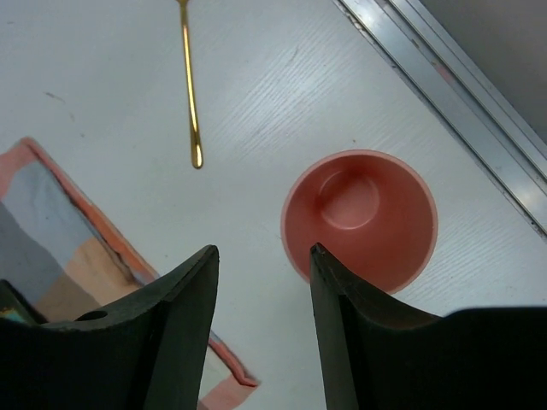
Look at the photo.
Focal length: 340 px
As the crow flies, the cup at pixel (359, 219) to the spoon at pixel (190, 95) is 20.1 cm.
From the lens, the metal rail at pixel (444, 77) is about 29.5 cm away.
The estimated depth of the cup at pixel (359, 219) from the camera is 31.8 cm.
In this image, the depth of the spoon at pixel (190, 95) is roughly 32.5 cm.
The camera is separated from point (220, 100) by 32.3 cm.
